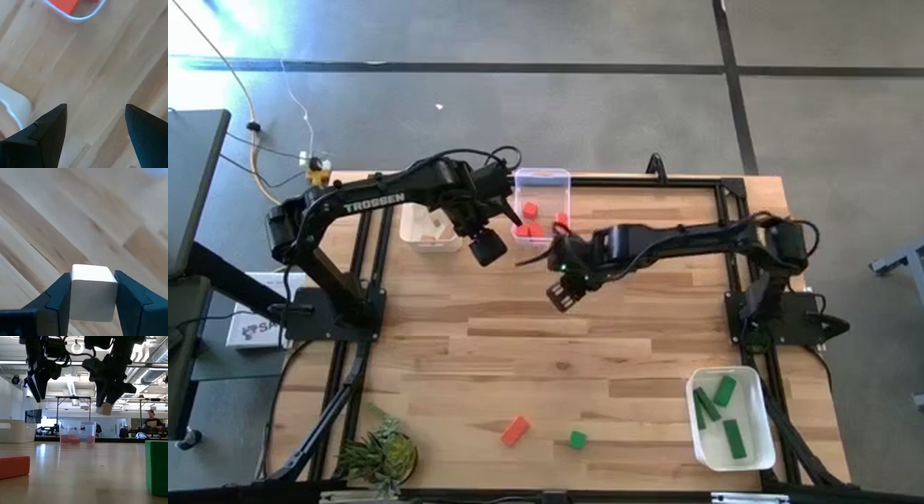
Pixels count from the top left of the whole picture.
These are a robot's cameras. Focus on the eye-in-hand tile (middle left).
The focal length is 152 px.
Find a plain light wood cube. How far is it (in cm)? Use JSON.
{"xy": [93, 290], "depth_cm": 9.5}
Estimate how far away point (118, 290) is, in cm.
8.7
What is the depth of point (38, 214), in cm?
22.4
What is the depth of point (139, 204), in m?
0.202
